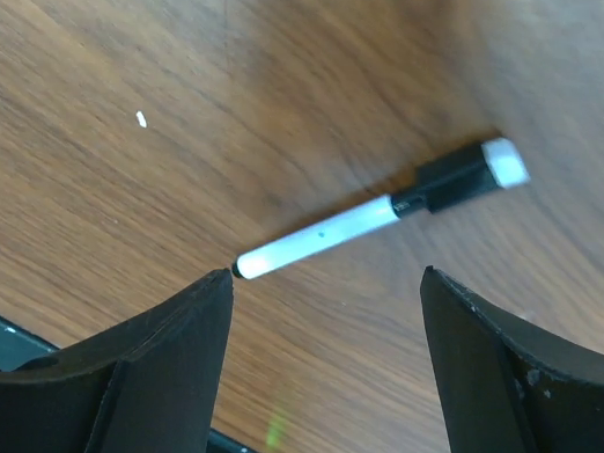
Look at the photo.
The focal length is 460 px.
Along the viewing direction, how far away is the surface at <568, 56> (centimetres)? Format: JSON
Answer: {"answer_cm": 11.5}
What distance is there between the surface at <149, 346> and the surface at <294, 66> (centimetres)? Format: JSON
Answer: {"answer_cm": 8.5}
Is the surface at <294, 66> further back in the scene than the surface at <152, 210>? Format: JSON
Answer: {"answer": false}
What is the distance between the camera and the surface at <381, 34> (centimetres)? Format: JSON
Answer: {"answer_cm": 12.0}
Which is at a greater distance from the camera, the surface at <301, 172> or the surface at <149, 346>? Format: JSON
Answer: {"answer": "surface at <301, 172>"}
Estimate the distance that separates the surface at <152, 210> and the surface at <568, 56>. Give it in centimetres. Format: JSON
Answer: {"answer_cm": 14.7}
